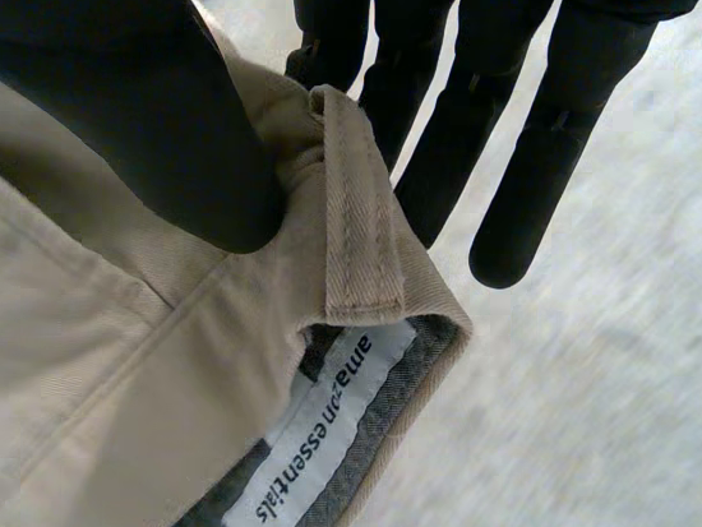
Q1. From the camera, how far is pixel <683, 385>?
A: 34.0 cm
B: 127.9 cm
C: 82.2 cm
D: 52.9 cm
A1. D

Q2. Is pixel <506, 512> less than 96 cm out from the lens?
A: Yes
B: No
A2. A

Q3. How far off is pixel <509, 392> from whoever took this picture?
A: 58.7 cm
B: 28.3 cm
A3. A

Q4. Estimate how far from the lens pixel <599, 402> is.
A: 31.2 cm
B: 55.3 cm
A4. B

Q5. Any idea how far pixel <610, 387> is from pixel <506, 512>?
A: 10.9 cm
B: 30.0 cm
C: 18.1 cm
A5. C

Q6. For this image, determine the depth of pixel <610, 387>.
A: 55.2 cm
B: 29.4 cm
C: 103.6 cm
A6. A

Q7. What is the depth value of pixel <438, 511>?
A: 57.9 cm
B: 30.0 cm
A7. A

